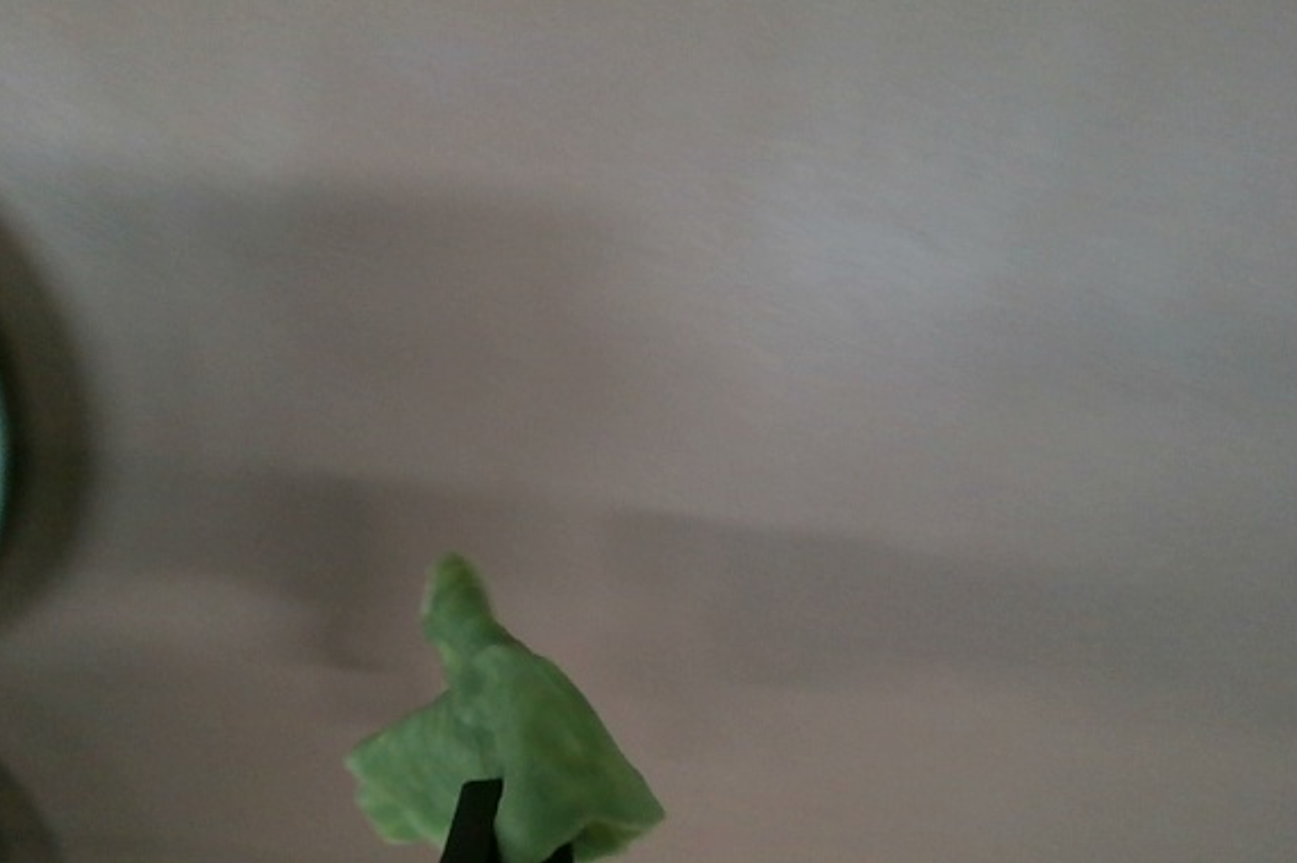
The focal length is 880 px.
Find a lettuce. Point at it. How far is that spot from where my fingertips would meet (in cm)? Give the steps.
Where the fingertips would meet: pixel (517, 825), depth ~ 16.4 cm
Lettuce: pixel (503, 755), depth ~ 16.6 cm
Forward = object depth - fingertip depth = 16.6 - 16.4 = 0.2 cm
Right of the fingertips ~ -0.3 cm
Down from the fingertips ~ -1.3 cm
Total distance = sqrt(forward**2 + right**2 + down**2) = sqrt(0.2**2 + (-0.3)**2 + (-1.3)**2) = 1.3 cm
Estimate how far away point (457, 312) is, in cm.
28.4
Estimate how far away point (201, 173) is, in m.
0.27
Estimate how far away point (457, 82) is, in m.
0.27
